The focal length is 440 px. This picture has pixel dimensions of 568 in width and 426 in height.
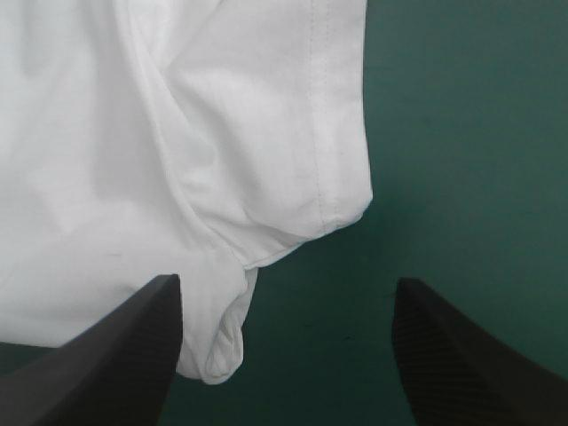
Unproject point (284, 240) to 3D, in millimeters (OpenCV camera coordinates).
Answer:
(0, 23, 205)

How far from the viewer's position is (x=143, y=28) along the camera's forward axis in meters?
0.201

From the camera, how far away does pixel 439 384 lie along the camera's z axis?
92 mm

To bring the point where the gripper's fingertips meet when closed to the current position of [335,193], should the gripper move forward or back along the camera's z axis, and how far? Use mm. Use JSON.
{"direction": "forward", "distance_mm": 76}

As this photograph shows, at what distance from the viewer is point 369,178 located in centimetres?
19.8

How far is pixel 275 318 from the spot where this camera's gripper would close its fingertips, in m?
0.099

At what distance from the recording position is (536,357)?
20.7cm

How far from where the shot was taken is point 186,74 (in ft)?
0.655

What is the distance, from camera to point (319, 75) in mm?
194

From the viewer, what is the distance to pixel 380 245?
207 millimetres

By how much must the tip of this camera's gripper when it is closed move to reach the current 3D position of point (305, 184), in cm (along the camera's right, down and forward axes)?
(0.9, -3.6, 7.6)

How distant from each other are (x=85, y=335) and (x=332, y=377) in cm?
15.9

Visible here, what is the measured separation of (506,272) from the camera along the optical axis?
203 mm

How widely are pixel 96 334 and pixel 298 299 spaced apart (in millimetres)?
137

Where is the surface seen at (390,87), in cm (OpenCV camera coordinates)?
(4.8, -4.7, 19.6)

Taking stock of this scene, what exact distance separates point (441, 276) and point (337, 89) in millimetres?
99

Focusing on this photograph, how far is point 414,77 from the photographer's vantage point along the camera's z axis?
19.5 cm

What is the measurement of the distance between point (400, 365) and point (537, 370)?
0.141 feet

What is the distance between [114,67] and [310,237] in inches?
4.73

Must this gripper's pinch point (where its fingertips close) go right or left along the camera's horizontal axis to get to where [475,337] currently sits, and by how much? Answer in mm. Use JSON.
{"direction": "right", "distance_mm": 37}

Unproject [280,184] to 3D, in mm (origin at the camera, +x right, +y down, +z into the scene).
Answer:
(-1, -4, 199)

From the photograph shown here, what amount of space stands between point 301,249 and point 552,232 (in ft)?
0.371
